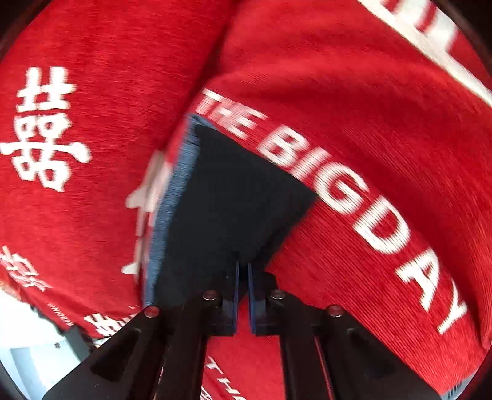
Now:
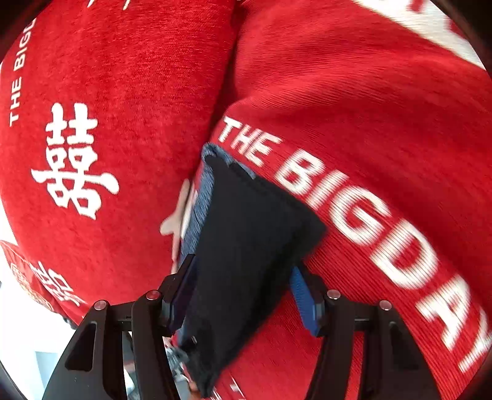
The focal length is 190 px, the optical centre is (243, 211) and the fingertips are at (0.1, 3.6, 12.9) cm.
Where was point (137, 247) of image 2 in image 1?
[104, 222]
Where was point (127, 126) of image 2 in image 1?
[105, 92]
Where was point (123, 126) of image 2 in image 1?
[101, 92]
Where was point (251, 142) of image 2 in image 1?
[233, 115]
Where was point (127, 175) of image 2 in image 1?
[98, 144]
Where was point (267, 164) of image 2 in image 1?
[250, 137]
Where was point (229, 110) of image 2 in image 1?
[211, 84]
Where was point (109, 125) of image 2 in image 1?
[86, 90]
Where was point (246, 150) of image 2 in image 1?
[228, 123]
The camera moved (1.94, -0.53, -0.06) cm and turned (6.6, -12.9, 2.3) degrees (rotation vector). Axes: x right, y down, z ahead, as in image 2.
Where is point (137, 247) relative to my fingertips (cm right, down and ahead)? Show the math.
Same point in image 1: (104, 222)
Lens distortion: too large to triangulate
Depth by eye: about 30.3 cm
Right of the camera: about -19.3 cm
Down from the camera: about 6.5 cm
Offset = (right, down, depth) - fingertips = (-19.3, 6.5, 30.3) - (0.1, 3.6, 12.9) = (-19.4, 2.9, 17.4) cm
Between the fingers? no
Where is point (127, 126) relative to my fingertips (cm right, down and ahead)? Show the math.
Same point in image 1: (105, 92)
Lens distortion: too large to triangulate
Depth by eye: about 18.5 cm
Right of the camera: about -14.3 cm
Down from the camera: about -10.5 cm
Offset = (right, down, depth) - fingertips = (-14.3, -10.5, 18.5) - (0.1, 3.6, 12.9) = (-14.4, -14.1, 5.6) cm
Between the fingers? no
